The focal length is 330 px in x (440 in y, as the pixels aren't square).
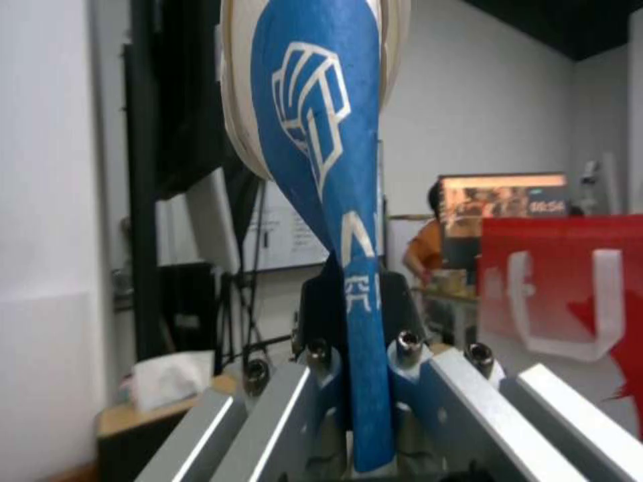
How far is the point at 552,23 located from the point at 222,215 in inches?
236.34

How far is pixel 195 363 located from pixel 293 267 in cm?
209.7

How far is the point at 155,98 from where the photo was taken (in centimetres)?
70.9

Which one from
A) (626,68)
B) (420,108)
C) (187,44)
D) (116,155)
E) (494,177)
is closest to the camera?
(187,44)

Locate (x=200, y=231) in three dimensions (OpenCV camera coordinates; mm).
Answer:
(-507, -39, 1373)

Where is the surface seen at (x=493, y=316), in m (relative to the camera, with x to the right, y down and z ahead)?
(0.298, 0.093, 0.559)

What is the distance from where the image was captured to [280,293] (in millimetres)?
2869

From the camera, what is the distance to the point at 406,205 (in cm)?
355.3

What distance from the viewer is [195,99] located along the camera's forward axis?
0.661 meters

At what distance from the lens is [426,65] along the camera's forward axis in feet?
12.152

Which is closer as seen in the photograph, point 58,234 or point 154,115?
point 58,234

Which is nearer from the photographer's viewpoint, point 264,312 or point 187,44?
point 187,44

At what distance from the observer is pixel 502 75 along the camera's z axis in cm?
447.3

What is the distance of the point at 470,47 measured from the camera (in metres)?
4.116

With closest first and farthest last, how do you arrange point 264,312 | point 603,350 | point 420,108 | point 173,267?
point 603,350
point 173,267
point 264,312
point 420,108

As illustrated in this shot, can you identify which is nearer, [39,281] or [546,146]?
[39,281]

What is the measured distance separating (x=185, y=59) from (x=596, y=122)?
634.1cm

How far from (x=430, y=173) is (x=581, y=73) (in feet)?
11.499

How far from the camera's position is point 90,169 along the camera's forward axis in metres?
0.538

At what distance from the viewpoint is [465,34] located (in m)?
4.065

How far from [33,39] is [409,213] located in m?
3.395

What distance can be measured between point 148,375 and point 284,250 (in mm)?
2091

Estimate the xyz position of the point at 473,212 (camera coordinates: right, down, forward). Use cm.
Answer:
(75.2, -11.7, 159.3)
